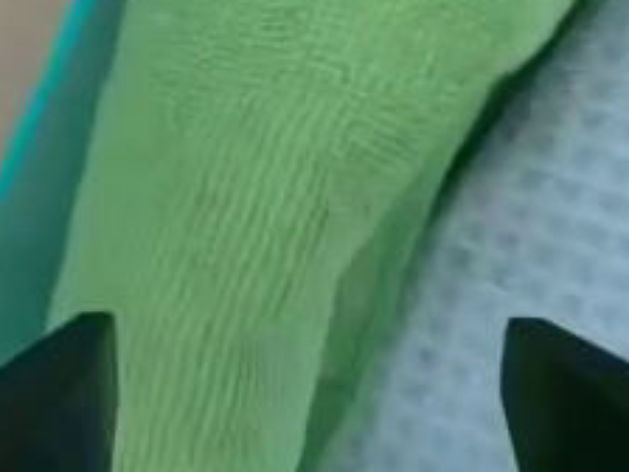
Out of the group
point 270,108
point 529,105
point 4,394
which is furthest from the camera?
point 529,105

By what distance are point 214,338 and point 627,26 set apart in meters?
0.081

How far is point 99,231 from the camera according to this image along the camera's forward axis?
12.9 centimetres

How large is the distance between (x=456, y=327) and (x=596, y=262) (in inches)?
0.97

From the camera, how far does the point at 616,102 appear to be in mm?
147

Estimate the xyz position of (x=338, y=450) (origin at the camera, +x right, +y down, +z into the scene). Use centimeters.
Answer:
(0.4, 3.5, 15.4)

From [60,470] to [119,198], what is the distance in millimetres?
57

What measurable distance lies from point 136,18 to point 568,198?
0.241ft

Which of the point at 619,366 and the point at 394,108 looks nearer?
the point at 619,366

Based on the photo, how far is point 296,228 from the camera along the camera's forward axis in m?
0.123

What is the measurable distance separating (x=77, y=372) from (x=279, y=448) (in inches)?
2.22

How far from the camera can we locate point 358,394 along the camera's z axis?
15.2 cm

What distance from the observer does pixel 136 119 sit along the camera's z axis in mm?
126

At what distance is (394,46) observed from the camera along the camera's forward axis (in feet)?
0.395

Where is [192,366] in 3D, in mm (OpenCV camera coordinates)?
(-17, 18, 125)

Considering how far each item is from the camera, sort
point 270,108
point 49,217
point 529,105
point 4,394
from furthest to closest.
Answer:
1. point 49,217
2. point 529,105
3. point 270,108
4. point 4,394

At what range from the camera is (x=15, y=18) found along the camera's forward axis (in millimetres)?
163

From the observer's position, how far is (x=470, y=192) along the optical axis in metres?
0.149

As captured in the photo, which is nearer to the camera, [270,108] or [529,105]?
[270,108]

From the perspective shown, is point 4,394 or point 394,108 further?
point 394,108

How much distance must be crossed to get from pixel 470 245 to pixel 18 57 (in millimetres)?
89

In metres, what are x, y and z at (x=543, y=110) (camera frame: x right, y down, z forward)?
(0.036, -0.020, 0.148)

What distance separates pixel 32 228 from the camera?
0.575 ft
